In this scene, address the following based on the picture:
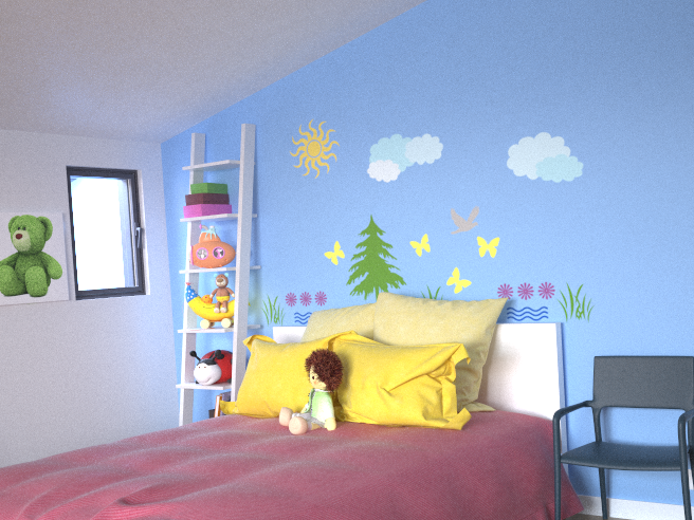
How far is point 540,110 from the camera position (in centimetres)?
394

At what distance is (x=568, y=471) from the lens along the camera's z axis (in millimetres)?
3904

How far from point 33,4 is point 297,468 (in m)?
1.91

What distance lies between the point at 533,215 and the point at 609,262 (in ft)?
1.28

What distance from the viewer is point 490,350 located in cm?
402

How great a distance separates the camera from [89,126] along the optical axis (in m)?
4.77

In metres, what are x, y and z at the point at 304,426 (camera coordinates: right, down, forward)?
(-0.16, 0.64, 3.55)

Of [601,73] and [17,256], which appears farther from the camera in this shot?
[17,256]

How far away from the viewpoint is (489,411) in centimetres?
382

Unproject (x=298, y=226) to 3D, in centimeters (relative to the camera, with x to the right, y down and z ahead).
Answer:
(-24, -17, 474)

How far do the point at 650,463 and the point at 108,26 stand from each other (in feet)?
8.65

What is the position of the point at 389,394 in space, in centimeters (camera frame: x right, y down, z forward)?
(16, 51, 354)

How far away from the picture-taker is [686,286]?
3594 millimetres

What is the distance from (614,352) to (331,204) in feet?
5.15

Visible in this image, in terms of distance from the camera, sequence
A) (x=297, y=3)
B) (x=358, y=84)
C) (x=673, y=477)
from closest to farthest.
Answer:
(x=673, y=477), (x=297, y=3), (x=358, y=84)

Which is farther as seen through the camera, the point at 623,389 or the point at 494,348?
the point at 494,348

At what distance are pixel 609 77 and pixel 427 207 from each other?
0.99 meters

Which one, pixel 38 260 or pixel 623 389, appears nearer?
pixel 623 389

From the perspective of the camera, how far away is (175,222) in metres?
5.28

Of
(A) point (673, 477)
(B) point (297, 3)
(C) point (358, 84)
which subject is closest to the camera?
(A) point (673, 477)

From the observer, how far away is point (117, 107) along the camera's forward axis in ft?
15.1

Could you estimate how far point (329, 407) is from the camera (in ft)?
11.8

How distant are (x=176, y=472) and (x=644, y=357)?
1863 mm
